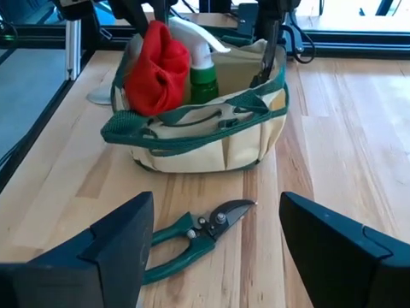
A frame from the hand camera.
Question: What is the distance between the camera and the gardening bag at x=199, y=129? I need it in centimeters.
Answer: 28.5 centimeters

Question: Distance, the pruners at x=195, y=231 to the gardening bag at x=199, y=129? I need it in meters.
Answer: 0.114 meters

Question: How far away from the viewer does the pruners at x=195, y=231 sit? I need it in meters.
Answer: 0.307 meters

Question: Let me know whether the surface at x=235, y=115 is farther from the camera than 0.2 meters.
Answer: yes

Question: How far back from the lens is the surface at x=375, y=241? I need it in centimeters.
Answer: 6.8 centimeters

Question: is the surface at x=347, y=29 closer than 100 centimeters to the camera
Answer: yes

